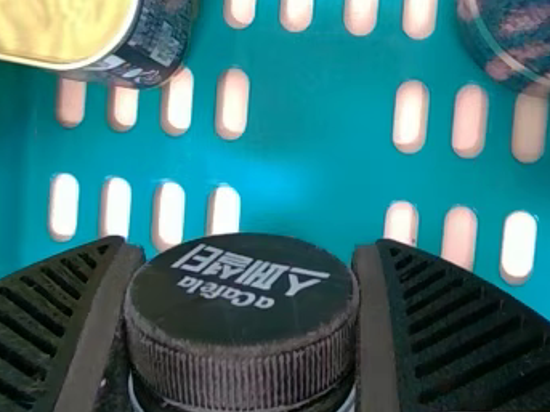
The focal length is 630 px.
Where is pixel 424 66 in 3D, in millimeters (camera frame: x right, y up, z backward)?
(45, 42, -188)

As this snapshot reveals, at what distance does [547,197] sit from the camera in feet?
0.610

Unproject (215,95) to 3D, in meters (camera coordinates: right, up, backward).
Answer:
(-0.018, 0.035, -0.196)

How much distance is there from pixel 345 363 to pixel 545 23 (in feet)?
0.274

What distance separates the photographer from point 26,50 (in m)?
0.153

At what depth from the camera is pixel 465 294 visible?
0.341ft

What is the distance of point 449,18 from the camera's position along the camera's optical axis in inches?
7.36

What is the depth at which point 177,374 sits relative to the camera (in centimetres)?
9.6

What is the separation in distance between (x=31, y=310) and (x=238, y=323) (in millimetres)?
33

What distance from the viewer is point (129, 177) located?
0.659 ft

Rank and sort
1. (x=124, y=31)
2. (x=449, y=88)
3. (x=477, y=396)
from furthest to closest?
1. (x=449, y=88)
2. (x=124, y=31)
3. (x=477, y=396)

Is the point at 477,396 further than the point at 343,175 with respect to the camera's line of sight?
No

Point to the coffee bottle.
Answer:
[242, 387]

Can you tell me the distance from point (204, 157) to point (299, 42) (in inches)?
1.82

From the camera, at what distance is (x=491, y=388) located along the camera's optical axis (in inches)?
3.22

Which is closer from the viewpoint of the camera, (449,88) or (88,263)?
(88,263)

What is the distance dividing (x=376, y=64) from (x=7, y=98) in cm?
11.3

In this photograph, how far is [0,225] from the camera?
0.197 m
